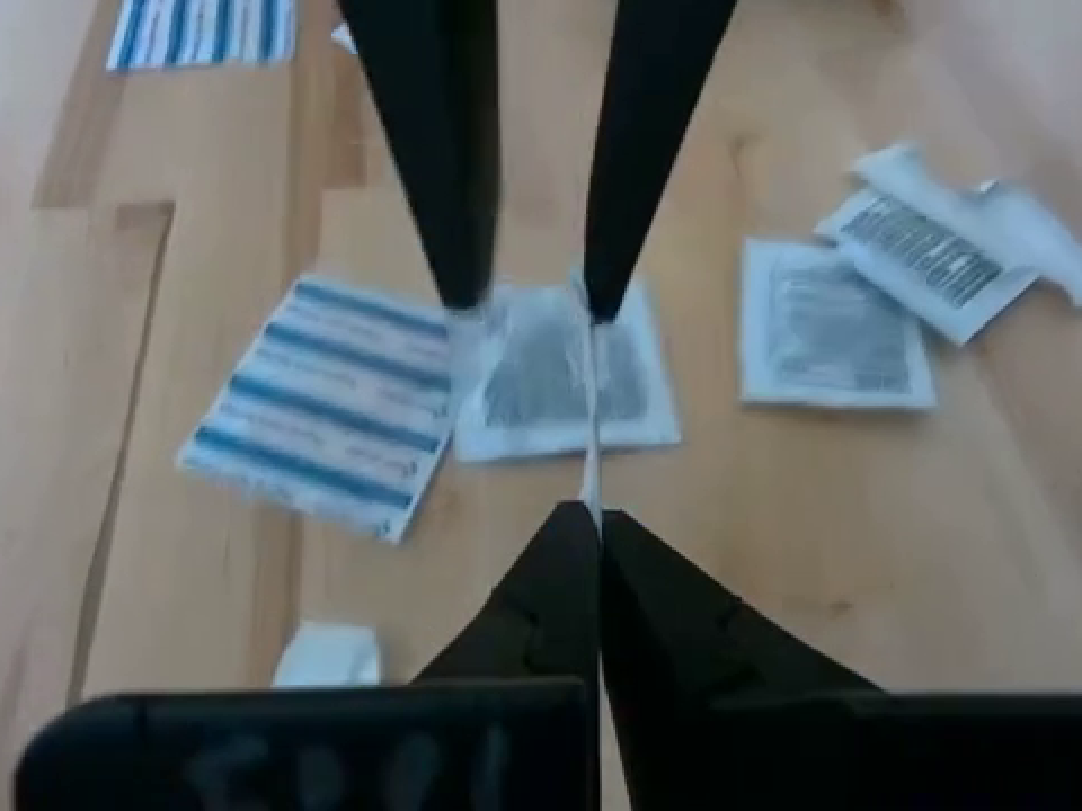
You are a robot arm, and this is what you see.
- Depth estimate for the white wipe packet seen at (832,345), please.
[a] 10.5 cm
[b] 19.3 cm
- b
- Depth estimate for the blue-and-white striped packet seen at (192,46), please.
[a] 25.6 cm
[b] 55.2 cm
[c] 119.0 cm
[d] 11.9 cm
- a
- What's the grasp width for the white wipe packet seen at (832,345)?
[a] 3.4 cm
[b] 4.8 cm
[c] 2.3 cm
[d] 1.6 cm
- b
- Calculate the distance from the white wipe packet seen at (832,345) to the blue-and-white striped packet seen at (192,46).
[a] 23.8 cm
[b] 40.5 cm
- a
